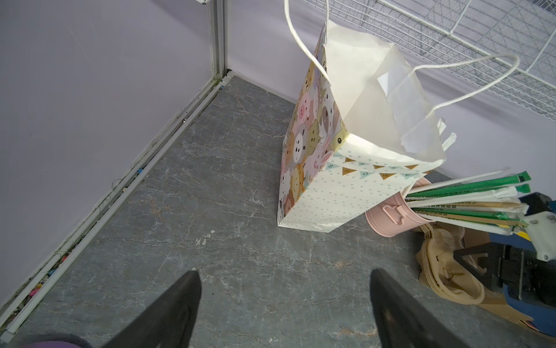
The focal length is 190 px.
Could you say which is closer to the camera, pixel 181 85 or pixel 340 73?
pixel 340 73

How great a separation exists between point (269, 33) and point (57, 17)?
394mm

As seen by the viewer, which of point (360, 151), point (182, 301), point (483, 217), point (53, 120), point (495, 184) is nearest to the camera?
point (182, 301)

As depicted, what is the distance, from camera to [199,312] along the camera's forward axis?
30.7 cm

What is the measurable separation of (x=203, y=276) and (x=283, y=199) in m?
0.182

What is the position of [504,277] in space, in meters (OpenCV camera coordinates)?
(0.321, 0.142, 0.280)

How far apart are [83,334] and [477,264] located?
631 mm

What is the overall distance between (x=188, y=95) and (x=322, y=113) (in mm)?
440

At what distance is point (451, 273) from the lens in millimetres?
405

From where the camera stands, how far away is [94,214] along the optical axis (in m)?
0.374

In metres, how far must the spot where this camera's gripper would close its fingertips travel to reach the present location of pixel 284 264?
0.296

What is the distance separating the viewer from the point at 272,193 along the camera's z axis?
1.414 feet

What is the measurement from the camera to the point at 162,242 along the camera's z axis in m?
0.340

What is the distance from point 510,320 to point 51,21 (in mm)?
895

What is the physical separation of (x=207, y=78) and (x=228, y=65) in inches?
3.04

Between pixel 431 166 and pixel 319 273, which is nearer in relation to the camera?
pixel 431 166

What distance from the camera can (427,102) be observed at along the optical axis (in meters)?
0.243

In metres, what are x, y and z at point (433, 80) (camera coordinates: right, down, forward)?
(0.361, -0.202, 0.465)

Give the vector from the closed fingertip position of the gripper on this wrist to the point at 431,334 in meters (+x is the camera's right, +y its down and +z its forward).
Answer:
(0.046, -0.005, -0.035)

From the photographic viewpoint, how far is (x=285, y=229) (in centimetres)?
40.0

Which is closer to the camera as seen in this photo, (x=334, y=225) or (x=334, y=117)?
(x=334, y=117)

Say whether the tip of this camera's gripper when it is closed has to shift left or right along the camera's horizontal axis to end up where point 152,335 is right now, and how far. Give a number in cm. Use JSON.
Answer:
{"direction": "left", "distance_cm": 4.1}

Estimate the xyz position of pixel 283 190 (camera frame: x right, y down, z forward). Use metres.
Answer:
(0.005, 0.034, 0.371)

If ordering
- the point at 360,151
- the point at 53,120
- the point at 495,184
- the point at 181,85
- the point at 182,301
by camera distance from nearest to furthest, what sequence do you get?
1. the point at 182,301
2. the point at 360,151
3. the point at 53,120
4. the point at 495,184
5. the point at 181,85

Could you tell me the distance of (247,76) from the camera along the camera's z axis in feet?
2.006

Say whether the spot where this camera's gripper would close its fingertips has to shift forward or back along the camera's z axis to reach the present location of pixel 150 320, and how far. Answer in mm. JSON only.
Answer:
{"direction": "back", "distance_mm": 30}

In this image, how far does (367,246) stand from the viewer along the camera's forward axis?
1.389ft
